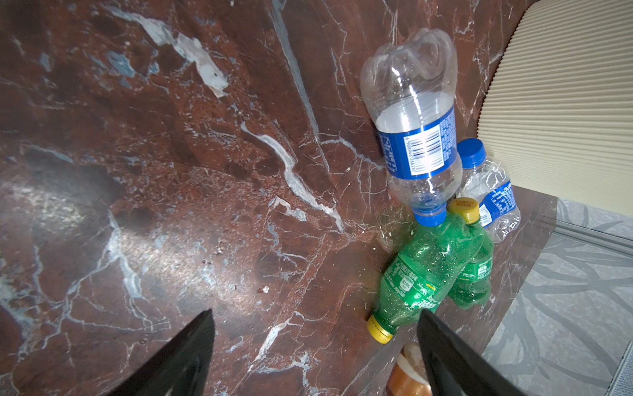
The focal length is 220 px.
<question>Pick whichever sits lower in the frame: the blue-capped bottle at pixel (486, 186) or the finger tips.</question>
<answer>the finger tips</answer>
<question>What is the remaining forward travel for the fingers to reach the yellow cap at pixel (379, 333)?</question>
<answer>about 10.2 centimeters</answer>
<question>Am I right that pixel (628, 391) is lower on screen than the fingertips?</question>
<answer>yes</answer>
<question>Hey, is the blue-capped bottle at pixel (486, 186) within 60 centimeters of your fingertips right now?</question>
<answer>yes</answer>
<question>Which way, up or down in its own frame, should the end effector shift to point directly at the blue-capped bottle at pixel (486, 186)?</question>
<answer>down</answer>
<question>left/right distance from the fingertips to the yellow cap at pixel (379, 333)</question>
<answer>right by 7.6 centimeters</answer>
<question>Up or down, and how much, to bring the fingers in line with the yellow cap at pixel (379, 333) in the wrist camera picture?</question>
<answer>down by 15.9 centimeters</answer>
